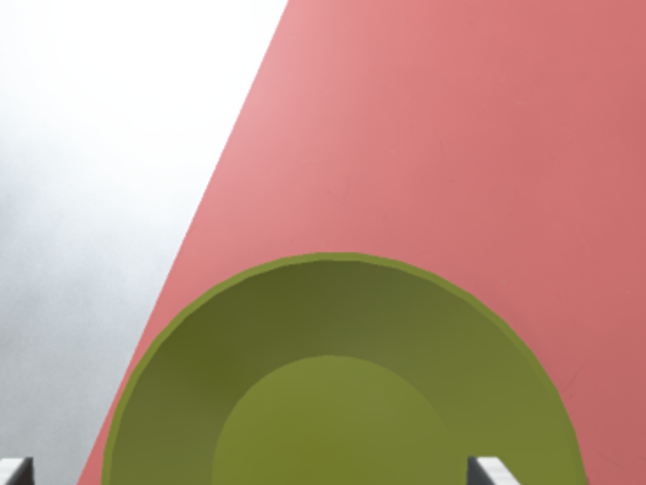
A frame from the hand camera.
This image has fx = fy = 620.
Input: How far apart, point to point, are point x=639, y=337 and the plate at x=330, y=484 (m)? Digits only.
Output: 0.122
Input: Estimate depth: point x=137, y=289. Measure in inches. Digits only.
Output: 9.3
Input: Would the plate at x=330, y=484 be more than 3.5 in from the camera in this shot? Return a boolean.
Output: true
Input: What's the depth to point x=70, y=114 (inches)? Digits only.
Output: 10.1
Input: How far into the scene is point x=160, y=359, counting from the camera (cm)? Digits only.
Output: 20.5
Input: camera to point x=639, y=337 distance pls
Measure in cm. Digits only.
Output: 23.4
